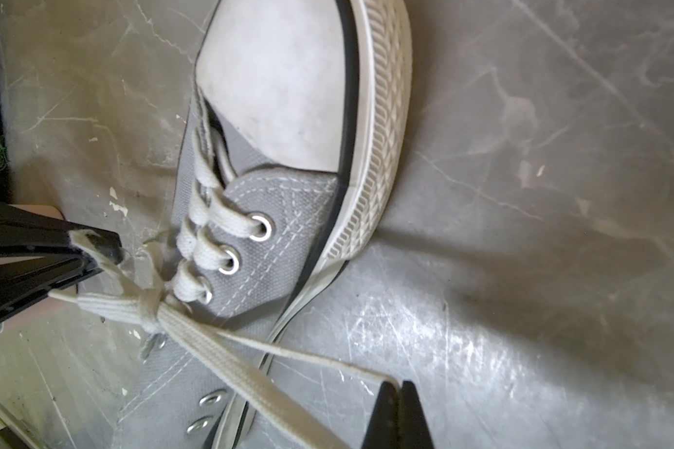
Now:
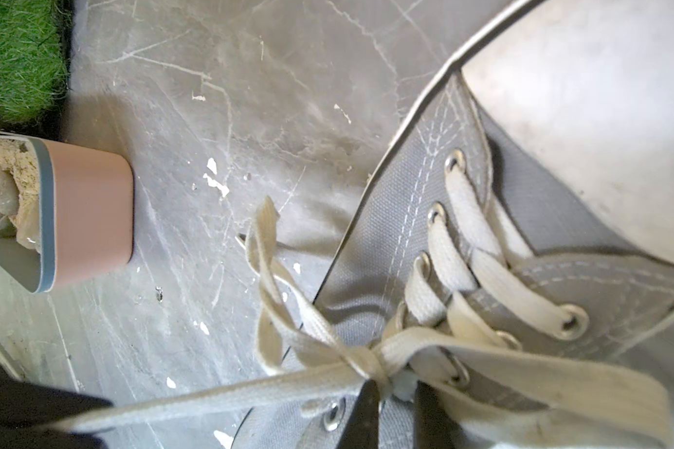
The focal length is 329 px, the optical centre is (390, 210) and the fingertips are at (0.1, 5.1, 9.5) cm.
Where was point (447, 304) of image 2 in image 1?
[196, 237]
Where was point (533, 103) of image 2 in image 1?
[213, 70]
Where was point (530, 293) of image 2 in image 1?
[227, 210]
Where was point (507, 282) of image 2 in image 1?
[216, 207]
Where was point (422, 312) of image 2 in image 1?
[187, 249]
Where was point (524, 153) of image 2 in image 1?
[216, 108]
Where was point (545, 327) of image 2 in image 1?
[245, 234]
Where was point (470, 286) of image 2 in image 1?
[207, 219]
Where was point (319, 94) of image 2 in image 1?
[165, 110]
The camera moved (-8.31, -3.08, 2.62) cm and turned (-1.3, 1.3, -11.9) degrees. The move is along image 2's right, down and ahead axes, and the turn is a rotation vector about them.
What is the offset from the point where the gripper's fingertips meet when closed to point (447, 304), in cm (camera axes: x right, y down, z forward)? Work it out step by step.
Match in image 1: (196, 237)
Lens distortion: small
Without the rotation = (196, 237) rotated by (1.3, -1.3, 11.9) degrees = (185, 188)
Shift in x = 185 - 447 = -262 px
Pixels from centre = 185 - 390 = -205 px
Depth = (focal length * move right - pixels from centre * move ahead) / shift = (329 * (-8.31) - (-205) * 2.62) / (-262) = (-2733.99 - (-537.1)) / (-262) = -2196.89 / (-262) = 8.4 cm
Right of the camera: about 1.4 cm
Down from the camera: about 2.2 cm
Offset = (right, down, depth) - fingertips = (1.4, 2.2, 8.4) - (0.1, 5.1, 9.5) = (1.3, -2.9, -1.1) cm
If I closed now, would that point be between the fingertips? no
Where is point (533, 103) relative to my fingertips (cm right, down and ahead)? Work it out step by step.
Match in image 1: (213, 70)
Lens distortion: small
Without the rotation = (213, 70) rotated by (1.3, -1.3, 11.9) degrees = (236, 24)
Shift in x = 236 - 533 = -297 px
Pixels from centre = 236 - 390 = -154 px
Depth = (focal length * move right - pixels from centre * move ahead) / shift = (329 * (-8.31) - (-154) * 2.62) / (-297) = (-2733.99 - (-403.48)) / (-297) = -2330.51 / (-297) = 7.8 cm
Right of the camera: about 3.4 cm
Down from the camera: about -2.4 cm
Offset = (right, down, depth) - fingertips = (3.4, -2.4, 7.8) - (0.1, 5.1, 9.5) = (3.3, -7.5, -1.7) cm
If I closed now, would that point be between the fingertips? no
